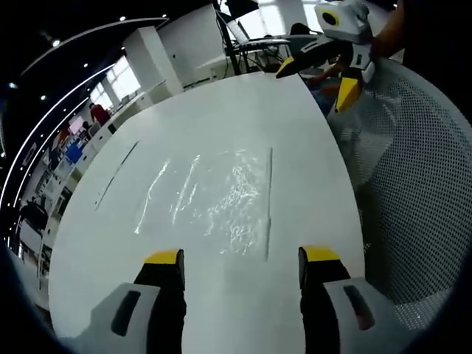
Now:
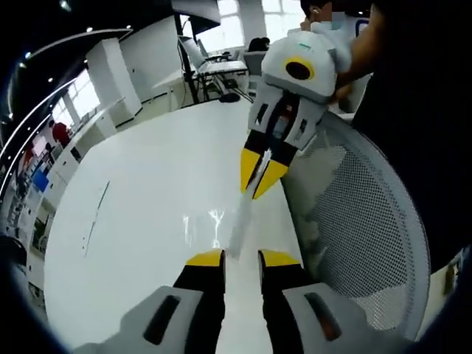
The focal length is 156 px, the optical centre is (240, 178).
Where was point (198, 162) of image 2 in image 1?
[236, 118]
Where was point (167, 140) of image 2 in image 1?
[204, 103]
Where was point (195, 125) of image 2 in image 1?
[236, 90]
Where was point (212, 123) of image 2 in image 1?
[254, 88]
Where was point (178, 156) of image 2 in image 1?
[214, 115]
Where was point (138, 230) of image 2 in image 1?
[154, 185]
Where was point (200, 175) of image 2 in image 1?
[237, 129]
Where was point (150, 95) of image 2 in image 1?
[192, 79]
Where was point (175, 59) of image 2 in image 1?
[216, 44]
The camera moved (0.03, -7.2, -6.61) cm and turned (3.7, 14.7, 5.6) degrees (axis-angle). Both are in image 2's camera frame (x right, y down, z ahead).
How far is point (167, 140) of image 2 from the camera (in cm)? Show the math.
Match in image 1: (204, 103)
Lens distortion: too large to triangulate
Estimated depth: about 53.0 cm
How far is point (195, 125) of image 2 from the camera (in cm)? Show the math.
Match in image 1: (236, 90)
Lens distortion: too large to triangulate
Estimated depth: about 56.2 cm
